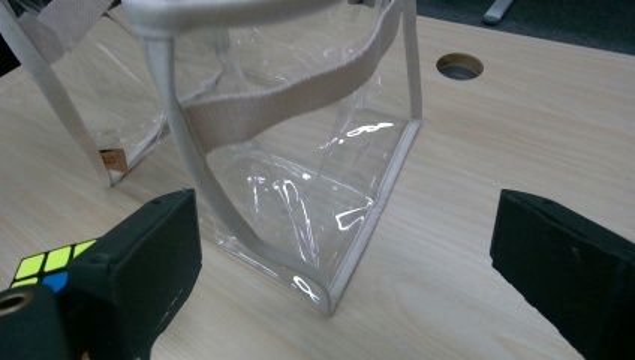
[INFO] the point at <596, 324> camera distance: 61 millimetres
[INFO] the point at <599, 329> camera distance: 61 millimetres
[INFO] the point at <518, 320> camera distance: 211 millimetres
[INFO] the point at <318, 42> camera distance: 419 millimetres
